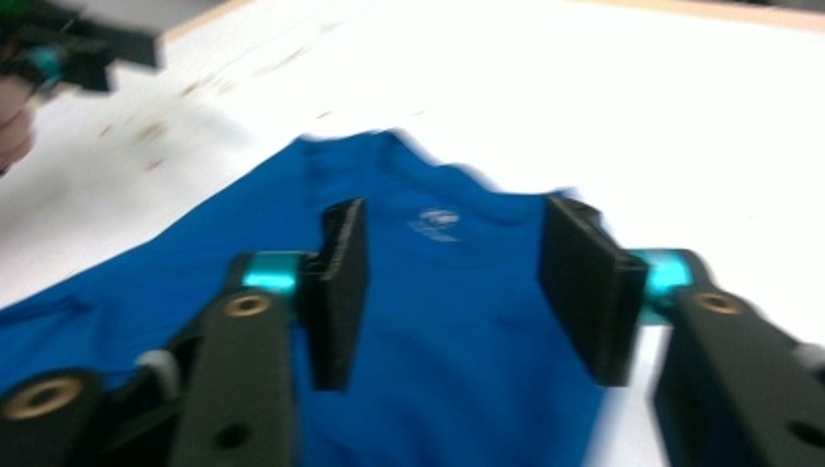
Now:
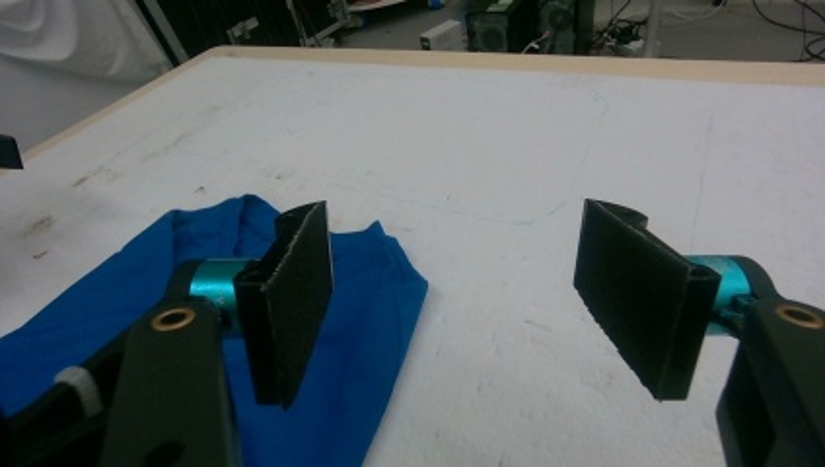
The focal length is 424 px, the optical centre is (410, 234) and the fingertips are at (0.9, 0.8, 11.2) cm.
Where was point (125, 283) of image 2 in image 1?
[254, 211]
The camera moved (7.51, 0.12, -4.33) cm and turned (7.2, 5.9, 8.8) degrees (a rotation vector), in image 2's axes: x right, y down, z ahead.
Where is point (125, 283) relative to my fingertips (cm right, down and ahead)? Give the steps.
Match in image 1: (254, 211)
Lens distortion: small
With the camera's turn undone = (254, 211) rotated by (-7.2, -5.9, -8.8) degrees = (204, 293)
Parallax in x = 204 - 125 = 79 px
Pixels from centre = 204 - 410 = -206 px
Depth = (focal length * move right - pixels from centre * move ahead) / parallax = (424 * 7.51 - (-206) * (-4.33)) / 79 = (3184.24 - 891.98) / 79 = 2292.26 / 79 = 29.0 cm
Right of the camera ~ -19.7 cm
Down from the camera ~ 3.4 cm
Offset = (right, down, depth) - fingertips = (-19.7, 3.4, 29.0) - (0.9, 0.8, 11.2) = (-20.6, 2.6, 17.8) cm
Is that point where the fingertips would close? no
